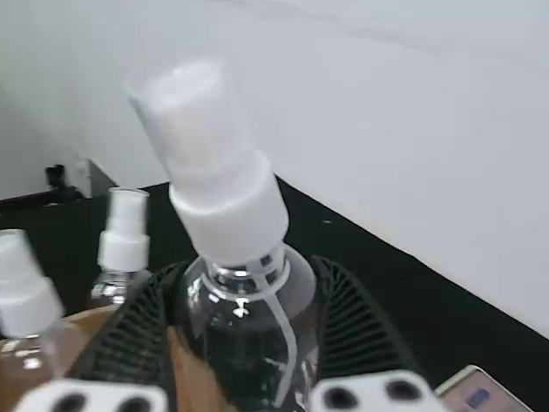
Of the spot at (505, 49) and the spot at (80, 37), the camera is closer to the spot at (505, 49).
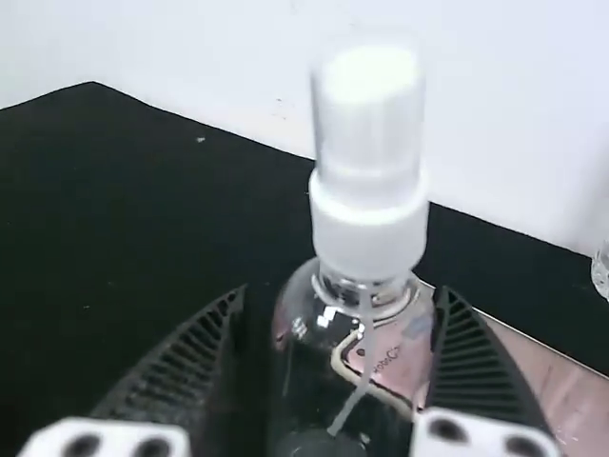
Of the spot at (576, 294) and the spot at (22, 44), the camera is closer to the spot at (576, 294).
